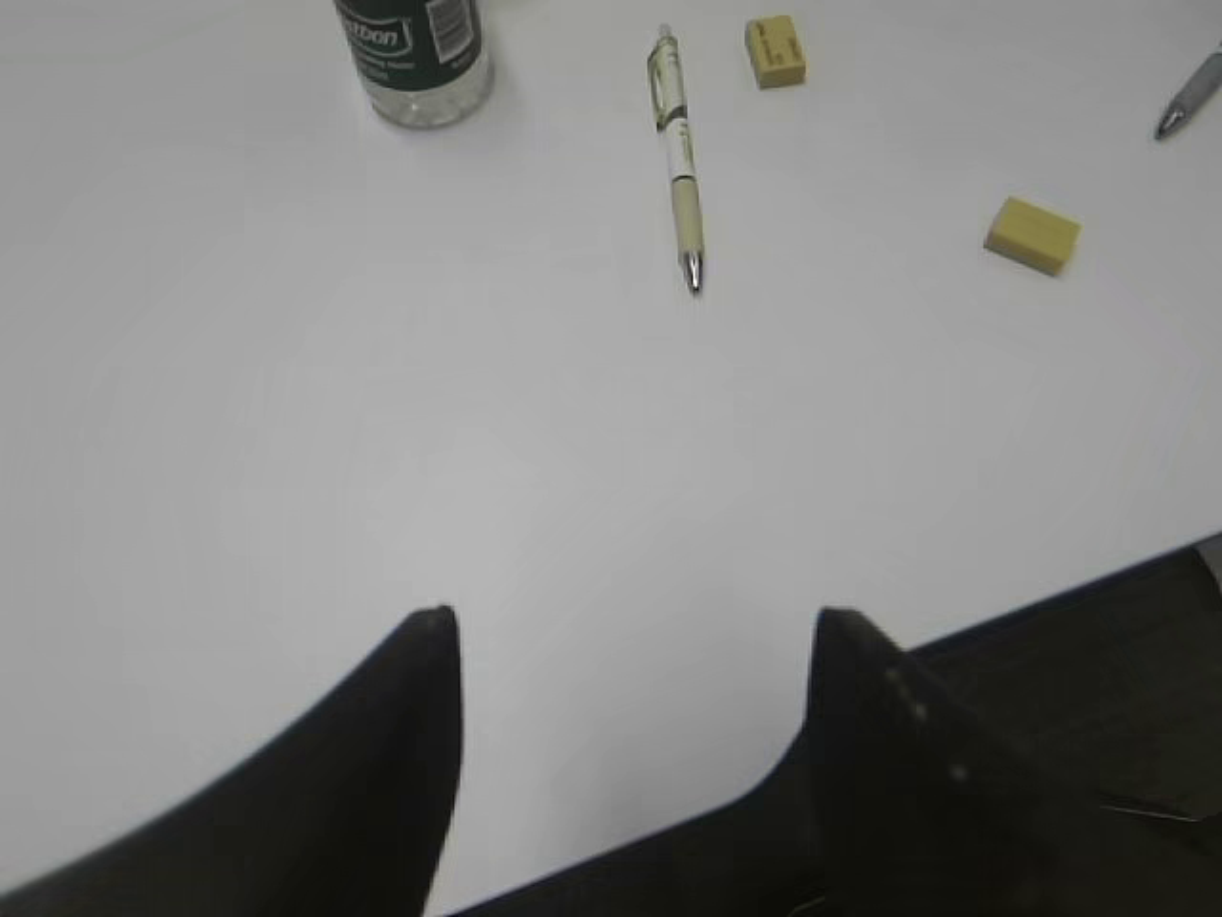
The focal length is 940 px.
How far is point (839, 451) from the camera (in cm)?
35.6
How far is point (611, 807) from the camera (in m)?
0.304
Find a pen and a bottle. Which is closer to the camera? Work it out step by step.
Pen: pixel (663, 62), depth ≈ 43.4 cm
Bottle: pixel (417, 48), depth ≈ 38.6 cm
Depths: 38.6 < 43.4
Closer to the camera: bottle
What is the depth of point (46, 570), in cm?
34.1
